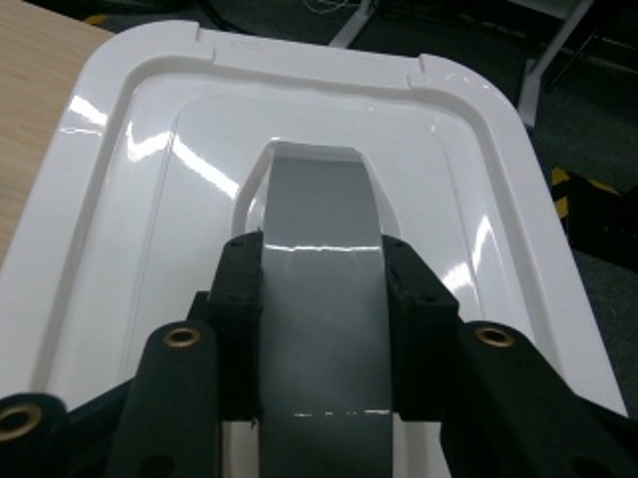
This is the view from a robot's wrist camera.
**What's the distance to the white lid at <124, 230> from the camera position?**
10.9 cm

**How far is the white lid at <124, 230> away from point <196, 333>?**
5.4 cm

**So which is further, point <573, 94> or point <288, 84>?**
point <573, 94>

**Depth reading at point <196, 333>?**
6.9 cm

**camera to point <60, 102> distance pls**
37.8 cm

